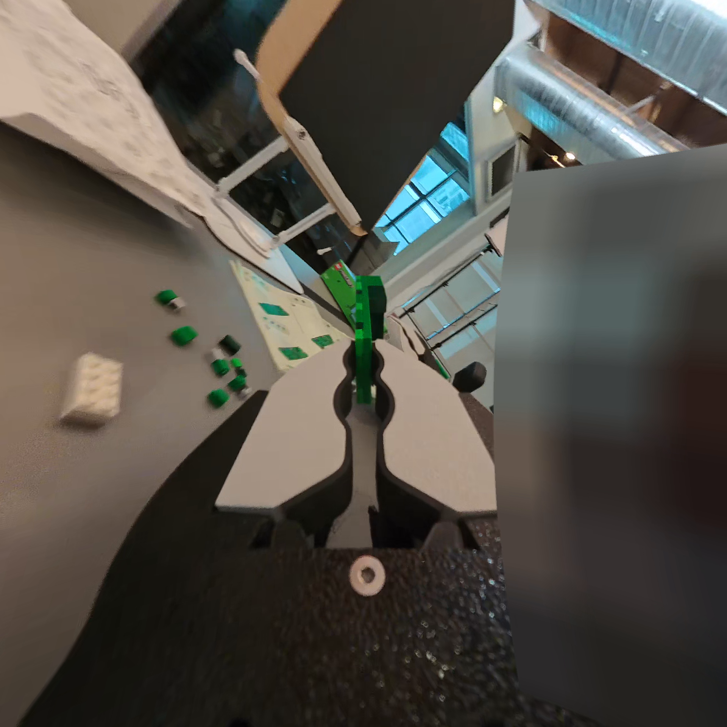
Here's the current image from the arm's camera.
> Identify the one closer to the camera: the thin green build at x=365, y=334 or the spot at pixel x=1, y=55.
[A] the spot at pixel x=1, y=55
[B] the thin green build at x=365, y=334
[B]
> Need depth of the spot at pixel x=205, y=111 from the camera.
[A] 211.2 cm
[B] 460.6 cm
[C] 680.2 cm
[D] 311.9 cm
[D]
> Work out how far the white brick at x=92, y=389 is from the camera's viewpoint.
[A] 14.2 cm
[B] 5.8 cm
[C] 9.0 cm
[A]
